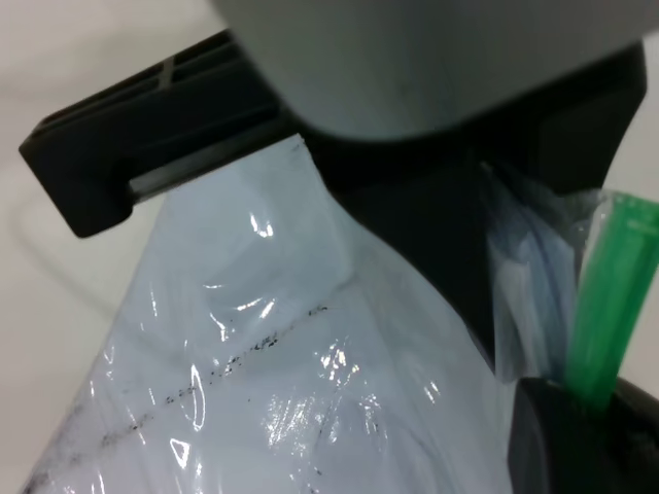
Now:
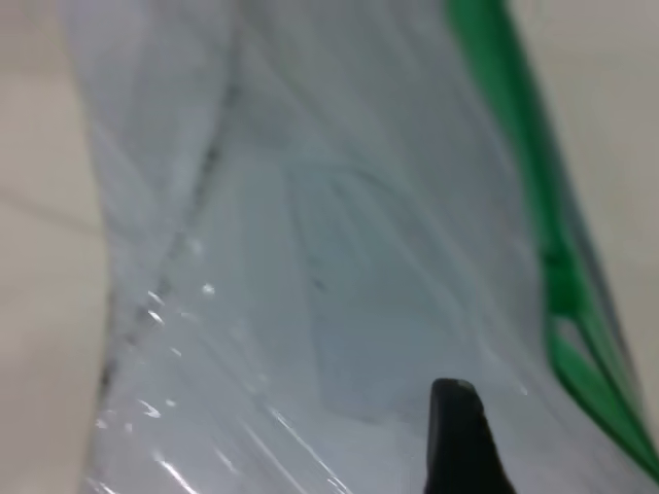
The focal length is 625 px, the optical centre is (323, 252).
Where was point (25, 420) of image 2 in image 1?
[40, 435]
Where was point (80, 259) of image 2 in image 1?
[110, 275]
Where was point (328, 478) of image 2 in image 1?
out of view
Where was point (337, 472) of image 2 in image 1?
out of view
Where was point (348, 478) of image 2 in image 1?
out of view
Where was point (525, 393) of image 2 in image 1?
hidden
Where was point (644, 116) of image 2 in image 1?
out of view
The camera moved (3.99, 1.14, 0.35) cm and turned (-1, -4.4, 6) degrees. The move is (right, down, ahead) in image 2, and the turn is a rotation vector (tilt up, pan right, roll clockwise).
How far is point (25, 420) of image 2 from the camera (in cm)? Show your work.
In image 1: (40, 435)
Lens distortion: small
Without the rotation = (40, 435) rotated by (1, 4.4, -6) degrees = (116, 443)
Shift in x = 116 - 25 = 91 px
Pixels from centre = 116 - 323 = -207 px
Depth = (focal length × move right - pixels from centre × move ahead) / shift = (625 × 3.99 - (-207) × 0.35) / 91 = (2493.75 - (-72.45)) / 91 = 2566.2 / 91 = 28.2 cm
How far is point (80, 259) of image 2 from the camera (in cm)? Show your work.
In image 1: (110, 275)
Lens distortion: small
Without the rotation = (110, 275) rotated by (1, 4.4, -6) degrees = (165, 283)
Shift in x = 165 - 80 = 85 px
Pixels from centre = 165 - 323 = -158 px
Depth = (focal length × move right - pixels from centre × move ahead) / shift = (625 × 3.99 - (-158) × 0.35) / 85 = (2493.75 - (-55.3)) / 85 = 2549.05 / 85 = 30.0 cm
